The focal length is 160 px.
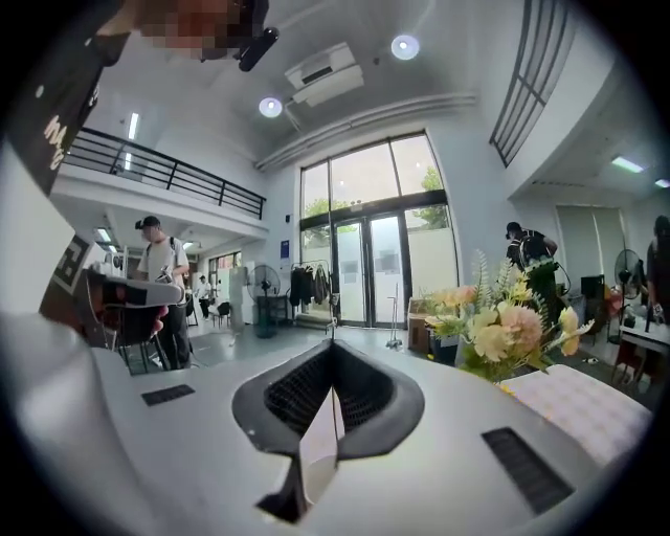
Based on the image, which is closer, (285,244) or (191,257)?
(285,244)

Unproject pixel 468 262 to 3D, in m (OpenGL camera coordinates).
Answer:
(2.260, 0.023, -2.181)

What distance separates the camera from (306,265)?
11.996 ft

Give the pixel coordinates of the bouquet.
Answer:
(504, 325)

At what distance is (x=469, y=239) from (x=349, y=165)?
3.107 metres

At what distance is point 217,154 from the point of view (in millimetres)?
2959

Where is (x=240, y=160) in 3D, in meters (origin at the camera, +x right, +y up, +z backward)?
(-2.636, 2.889, -3.558)

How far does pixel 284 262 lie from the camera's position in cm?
380.6

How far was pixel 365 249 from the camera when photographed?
325.0 centimetres

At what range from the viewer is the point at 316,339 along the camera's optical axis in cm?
266.0

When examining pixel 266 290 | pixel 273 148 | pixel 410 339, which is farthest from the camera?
pixel 273 148

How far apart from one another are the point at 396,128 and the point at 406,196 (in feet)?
5.677

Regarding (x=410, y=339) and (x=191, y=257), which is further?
(x=191, y=257)

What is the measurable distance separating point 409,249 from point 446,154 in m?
2.108

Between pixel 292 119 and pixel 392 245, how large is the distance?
12.503 ft

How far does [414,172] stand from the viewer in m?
2.838

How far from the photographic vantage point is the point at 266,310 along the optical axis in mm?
3492

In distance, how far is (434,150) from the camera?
2.466 meters
